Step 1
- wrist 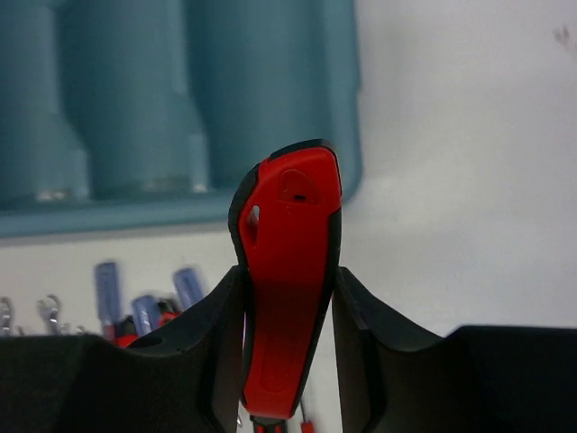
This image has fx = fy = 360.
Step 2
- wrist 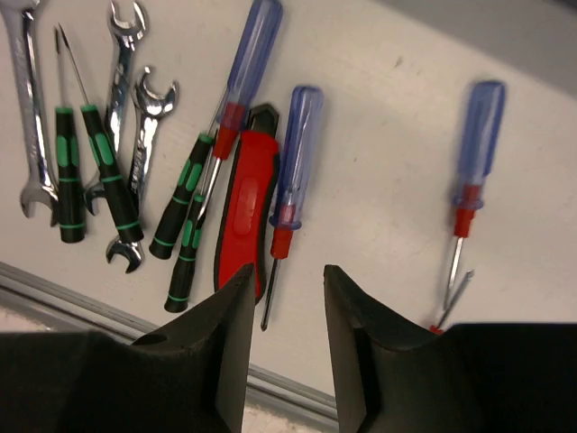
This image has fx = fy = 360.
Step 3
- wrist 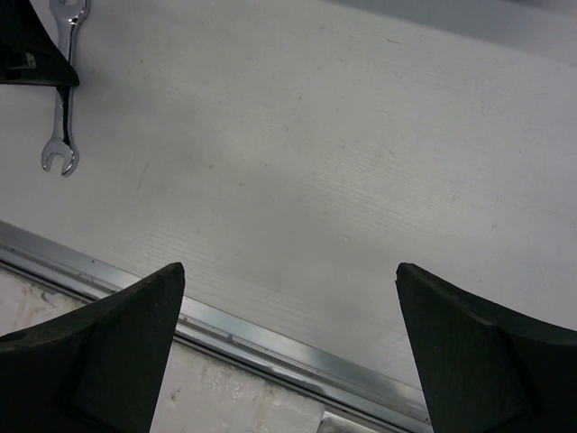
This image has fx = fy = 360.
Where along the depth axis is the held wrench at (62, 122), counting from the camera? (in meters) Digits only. 0.329
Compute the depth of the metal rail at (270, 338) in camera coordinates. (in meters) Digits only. 0.298
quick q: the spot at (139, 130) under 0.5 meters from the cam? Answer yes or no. yes
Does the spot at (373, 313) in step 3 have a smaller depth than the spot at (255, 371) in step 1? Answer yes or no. no
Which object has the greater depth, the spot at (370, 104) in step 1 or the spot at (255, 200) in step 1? spot at (370, 104) in step 1
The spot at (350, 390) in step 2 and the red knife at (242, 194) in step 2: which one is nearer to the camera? spot at (350, 390) in step 2
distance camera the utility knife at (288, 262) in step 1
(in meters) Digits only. 0.122
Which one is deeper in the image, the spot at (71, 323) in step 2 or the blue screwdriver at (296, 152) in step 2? spot at (71, 323) in step 2
